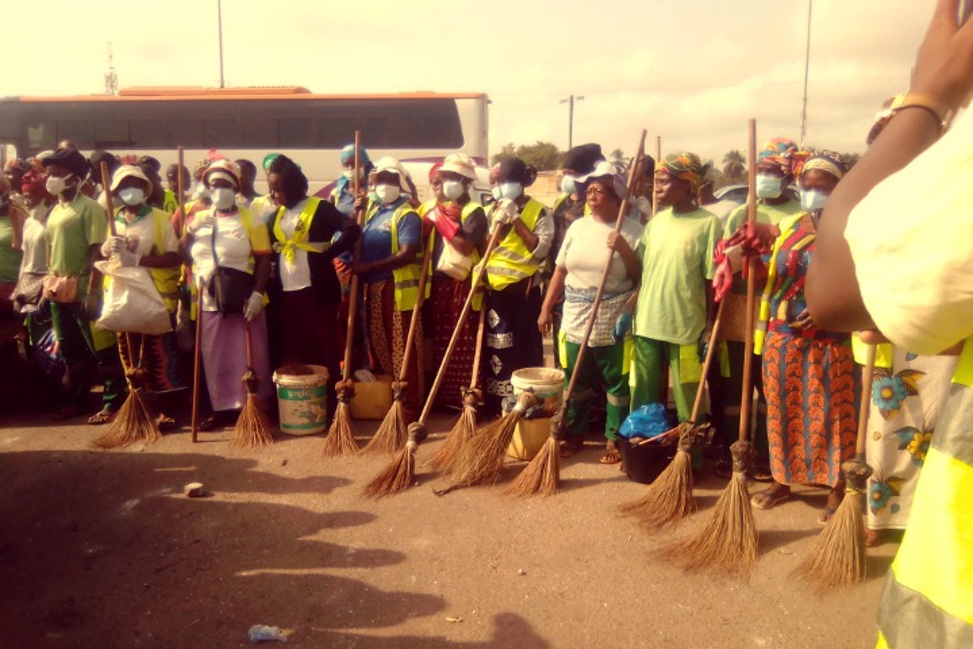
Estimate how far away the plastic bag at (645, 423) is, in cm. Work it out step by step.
Edge pixels: (618, 431), (668, 415)
Actual size ≈ 33.7 cm
Apparent size = √((668 - 618)² + (431 - 415)²) = 52 px
Focal length ≈ 740 px
Distance from the camera = focal length × actual size / apparent size = 740 × 33.7 / 52 = 479.6 cm
